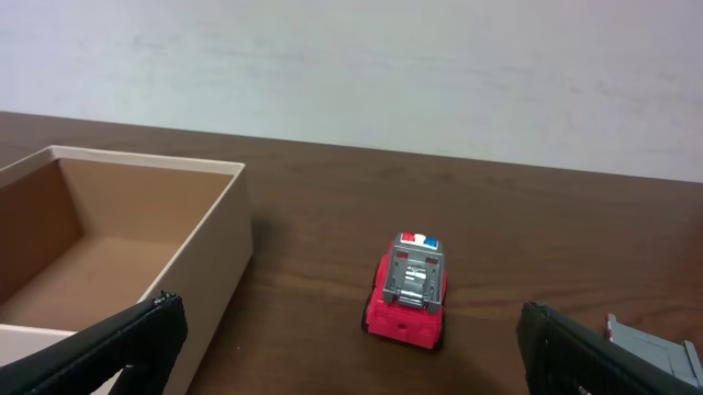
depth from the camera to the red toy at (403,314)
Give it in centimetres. ~25 cm.
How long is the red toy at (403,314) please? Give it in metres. ~0.08 m.
